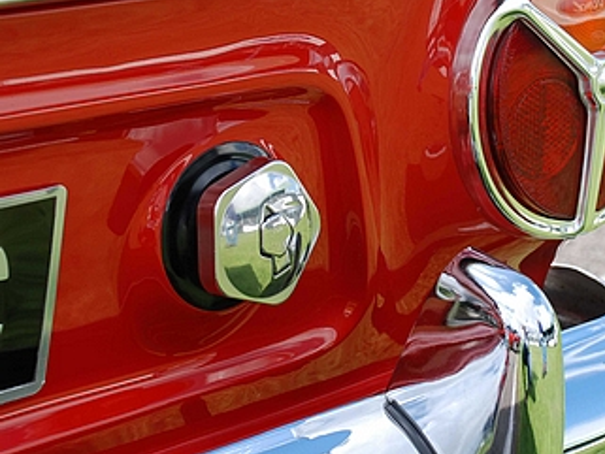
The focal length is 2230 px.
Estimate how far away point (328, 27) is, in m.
1.23
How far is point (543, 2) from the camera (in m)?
1.27
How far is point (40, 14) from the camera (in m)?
1.10
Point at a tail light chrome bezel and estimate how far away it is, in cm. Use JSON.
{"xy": [588, 78], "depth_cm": 127.4}
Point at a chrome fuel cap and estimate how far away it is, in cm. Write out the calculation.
Position in the image: (238, 228)
Edge pixels: (210, 309), (264, 151)
Span in pixels = √((264 − 210)² + (309 − 151)²) = 167 px
True span ≈ 8.9 cm
Distance from the camera = focal length × true span ÷ span in pixels = 2230 × 8.9 ÷ 167 = 118.8 cm
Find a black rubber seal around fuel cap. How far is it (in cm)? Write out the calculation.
Position in the image: (189, 221)
Edge pixels: (181, 296), (215, 147)
Span in pixels = √((215 − 181)² + (296 − 147)²) = 153 px
True span ≈ 8.2 cm
Distance from the camera = focal length × true span ÷ span in pixels = 2230 × 8.2 ÷ 153 = 119.5 cm
